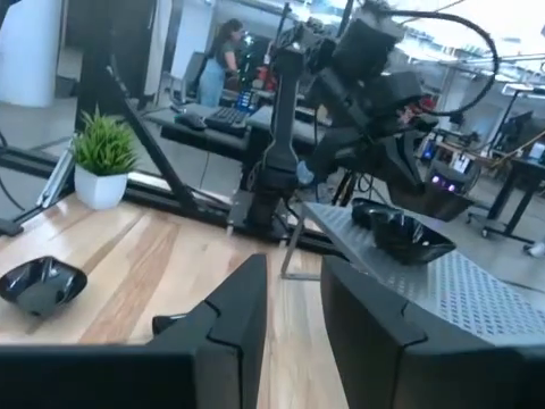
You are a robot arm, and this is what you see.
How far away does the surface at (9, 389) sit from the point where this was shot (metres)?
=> 0.034m
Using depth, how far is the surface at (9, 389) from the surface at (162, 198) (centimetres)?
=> 72.5cm
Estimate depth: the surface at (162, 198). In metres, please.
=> 0.731m
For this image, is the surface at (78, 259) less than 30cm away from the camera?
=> no
